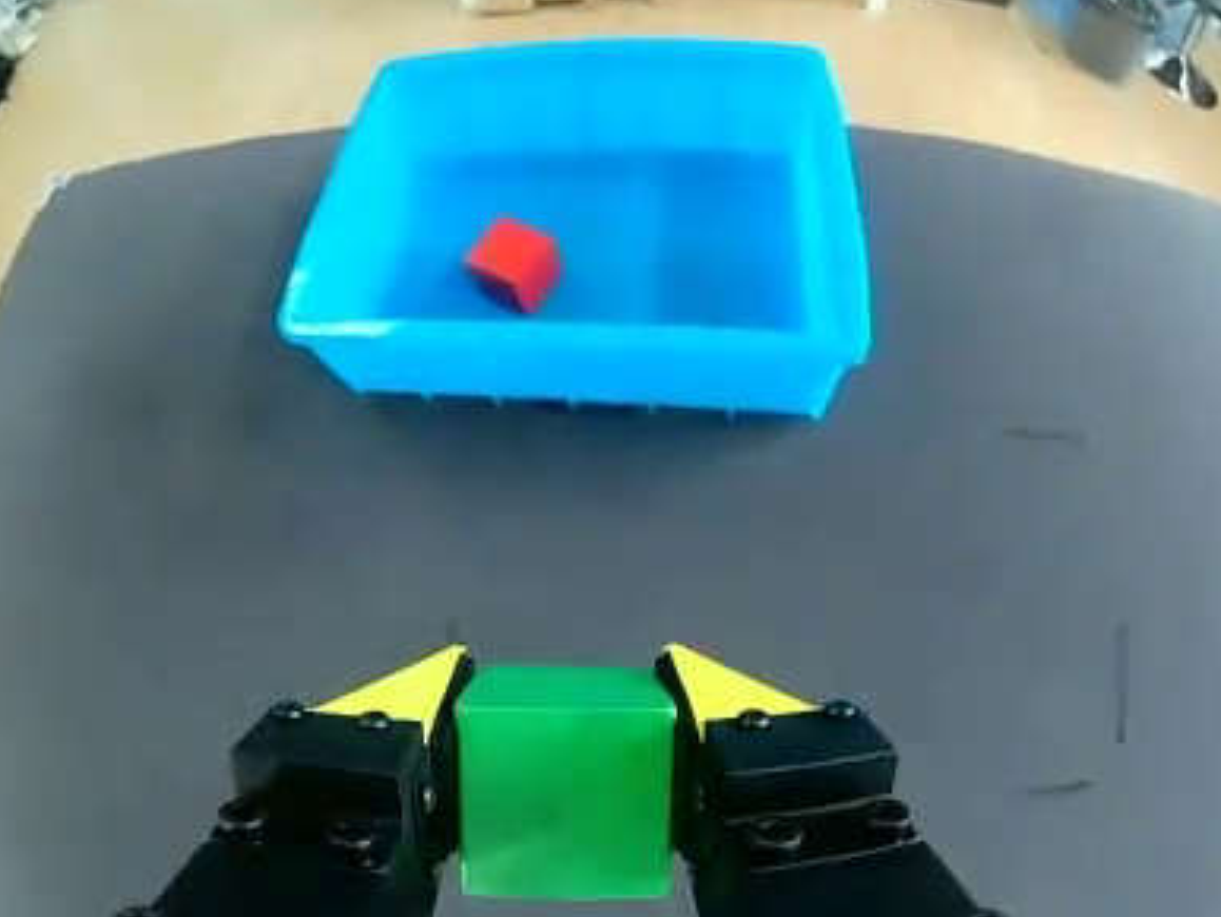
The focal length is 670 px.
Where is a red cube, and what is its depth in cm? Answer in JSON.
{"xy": [514, 264], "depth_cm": 29.2}
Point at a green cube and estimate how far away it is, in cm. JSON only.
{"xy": [564, 741], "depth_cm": 9.2}
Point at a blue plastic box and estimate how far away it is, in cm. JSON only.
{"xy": [681, 169], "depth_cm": 33.7}
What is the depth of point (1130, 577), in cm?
22.6
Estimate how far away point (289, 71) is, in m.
1.58
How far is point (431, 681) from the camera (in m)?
0.10
